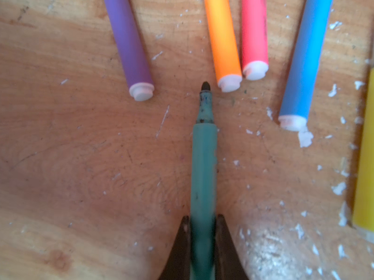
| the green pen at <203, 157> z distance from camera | 8.6 centimeters |
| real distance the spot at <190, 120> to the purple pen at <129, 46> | 5.7 centimeters |
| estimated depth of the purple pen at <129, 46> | 10.1 centimeters |
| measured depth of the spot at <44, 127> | 11.5 centimeters |
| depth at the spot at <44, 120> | 11.6 centimeters |
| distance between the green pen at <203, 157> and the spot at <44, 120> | 11.2 centimeters |
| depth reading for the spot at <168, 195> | 10.4 centimeters |
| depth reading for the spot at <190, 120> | 10.5 centimeters |
